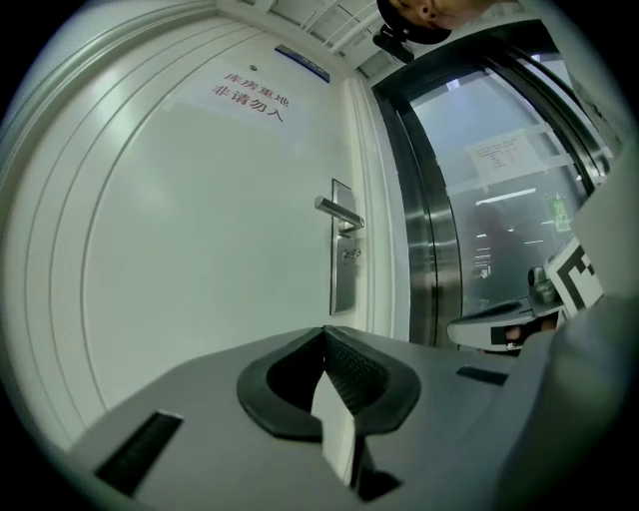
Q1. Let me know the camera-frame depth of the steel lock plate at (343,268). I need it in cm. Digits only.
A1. 33.6

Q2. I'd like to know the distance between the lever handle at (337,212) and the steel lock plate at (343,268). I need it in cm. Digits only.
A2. 13.2

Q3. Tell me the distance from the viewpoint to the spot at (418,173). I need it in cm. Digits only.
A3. 60.7

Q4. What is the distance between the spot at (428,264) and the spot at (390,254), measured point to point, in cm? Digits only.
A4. 26.1

